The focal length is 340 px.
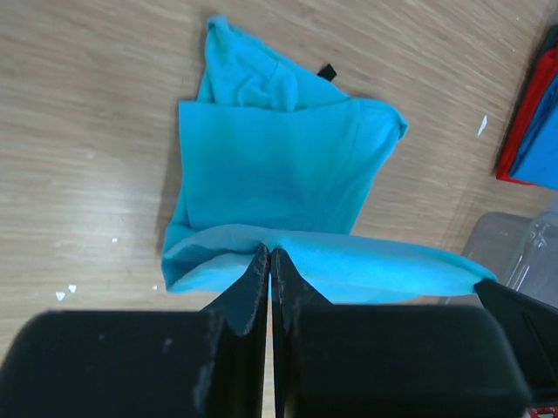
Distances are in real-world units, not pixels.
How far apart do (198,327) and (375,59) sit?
372 mm

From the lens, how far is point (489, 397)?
0.095 feet

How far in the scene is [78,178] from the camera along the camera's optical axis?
0.254 meters

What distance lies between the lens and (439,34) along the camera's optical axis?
0.378 meters

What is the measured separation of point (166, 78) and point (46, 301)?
0.202 m

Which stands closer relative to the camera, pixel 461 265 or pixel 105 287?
pixel 461 265

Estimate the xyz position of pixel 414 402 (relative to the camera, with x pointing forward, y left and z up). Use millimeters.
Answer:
(29, -11, -16)

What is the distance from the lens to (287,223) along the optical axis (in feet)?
1.153

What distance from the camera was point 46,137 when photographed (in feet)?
0.777

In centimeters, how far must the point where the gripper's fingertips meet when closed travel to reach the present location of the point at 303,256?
3.4

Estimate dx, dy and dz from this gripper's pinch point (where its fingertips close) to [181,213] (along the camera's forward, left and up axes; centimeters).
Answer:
(14.8, 8.2, 1.6)

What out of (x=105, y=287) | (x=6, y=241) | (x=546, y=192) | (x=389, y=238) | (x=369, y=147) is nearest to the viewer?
(x=6, y=241)

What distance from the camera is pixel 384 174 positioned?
40.8cm

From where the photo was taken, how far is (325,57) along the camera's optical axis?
320 millimetres

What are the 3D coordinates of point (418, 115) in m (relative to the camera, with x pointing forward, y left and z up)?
(0.403, -0.165, 0.113)

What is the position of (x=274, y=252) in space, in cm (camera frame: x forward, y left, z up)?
(13.7, 0.2, -1.7)

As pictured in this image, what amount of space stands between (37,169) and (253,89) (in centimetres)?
17.2

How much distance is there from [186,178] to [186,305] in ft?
0.427

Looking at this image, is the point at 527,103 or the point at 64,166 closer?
the point at 64,166

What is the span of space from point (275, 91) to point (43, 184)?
0.193 metres

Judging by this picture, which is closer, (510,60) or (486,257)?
(510,60)

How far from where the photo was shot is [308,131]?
32.7 centimetres

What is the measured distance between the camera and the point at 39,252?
0.847ft

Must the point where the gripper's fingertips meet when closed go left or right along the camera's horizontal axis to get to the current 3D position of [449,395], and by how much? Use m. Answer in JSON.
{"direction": "right", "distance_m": 0.018}

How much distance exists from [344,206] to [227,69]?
192 mm

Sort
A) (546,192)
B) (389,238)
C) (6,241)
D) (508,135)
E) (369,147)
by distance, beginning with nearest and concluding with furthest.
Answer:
1. (6,241)
2. (369,147)
3. (389,238)
4. (508,135)
5. (546,192)

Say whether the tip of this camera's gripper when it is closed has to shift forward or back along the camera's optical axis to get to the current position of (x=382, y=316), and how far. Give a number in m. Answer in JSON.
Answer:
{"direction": "back", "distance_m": 0.116}
